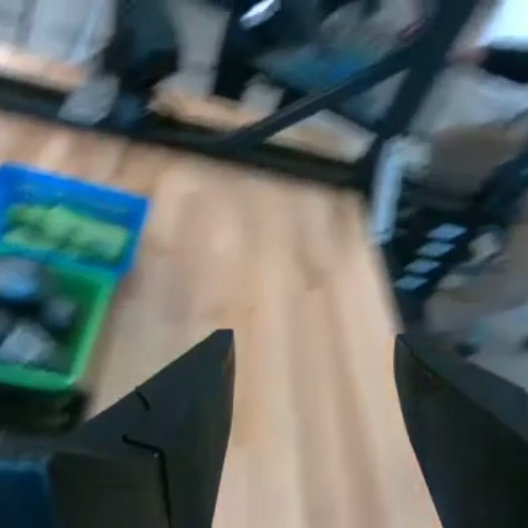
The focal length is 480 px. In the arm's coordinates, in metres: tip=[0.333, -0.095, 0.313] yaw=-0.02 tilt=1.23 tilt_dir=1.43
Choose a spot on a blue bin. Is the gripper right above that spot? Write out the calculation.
Blue bin: pixel (56, 220)
Spot straight below the gripper: below the picture
Gap right in the picture ≈ -0.158 m
Gap up in the picture ≈ 0.328 m
Picture right, in the arm's axes = (cos(yaw), sin(yaw)) = (cos(-0.02), sin(-0.02)) = (1.000, -0.020)
Picture up, in the arm's axes = (-sin(yaw), cos(yaw)) = (0.020, 1.000)
Move = gap right × picture right + gap up × picture up = -0.158 × (1.000, -0.020) + 0.328 × (0.020, 1.000) = (-0.151, 0.331) m
Target = tip + move = (0.333, -0.095) + (-0.151, 0.331) = (0.182, 0.236) m
Length of the move = √((-0.151)² + 0.331²) = 0.364 m
Lined up (within 0.02 m)? 0.364 ≥ 0.02, so no
